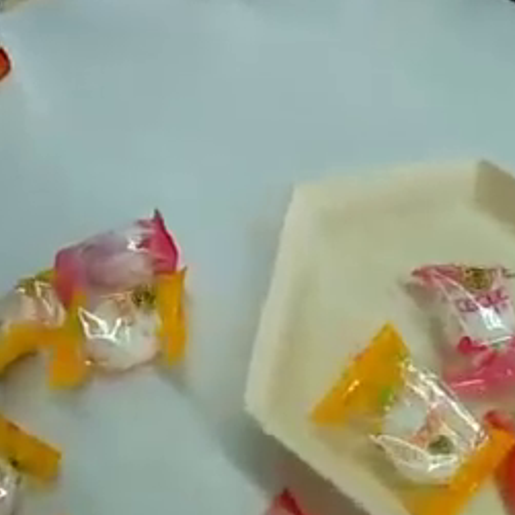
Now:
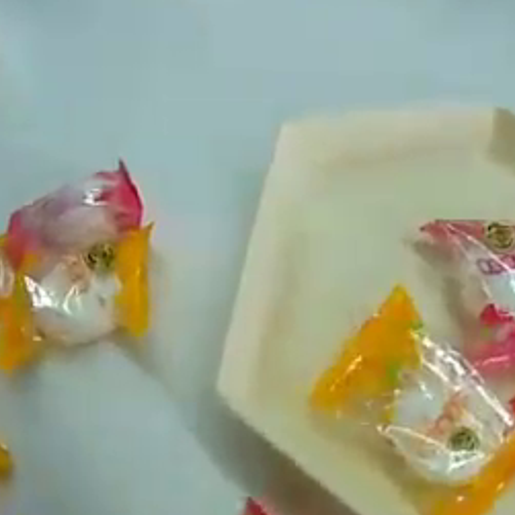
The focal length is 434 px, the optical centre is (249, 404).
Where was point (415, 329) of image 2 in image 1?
[401, 358]
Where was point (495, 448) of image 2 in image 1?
[467, 453]
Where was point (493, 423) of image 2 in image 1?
[465, 433]
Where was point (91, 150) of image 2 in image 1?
[122, 192]
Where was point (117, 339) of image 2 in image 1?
[157, 364]
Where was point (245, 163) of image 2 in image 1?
[263, 213]
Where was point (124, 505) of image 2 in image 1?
[161, 502]
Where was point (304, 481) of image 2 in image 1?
[312, 483]
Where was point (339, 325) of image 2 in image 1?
[341, 355]
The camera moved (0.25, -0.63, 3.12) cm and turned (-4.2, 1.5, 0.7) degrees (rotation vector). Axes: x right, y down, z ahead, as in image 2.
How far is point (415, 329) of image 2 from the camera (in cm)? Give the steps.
Match in image 1: (401, 358)
Lens distortion: too large to triangulate
Depth by eye ~ 12.4 cm
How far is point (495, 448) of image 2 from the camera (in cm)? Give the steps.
Match in image 1: (467, 453)
Lens distortion: too large to triangulate
Depth by eye ~ 11.0 cm
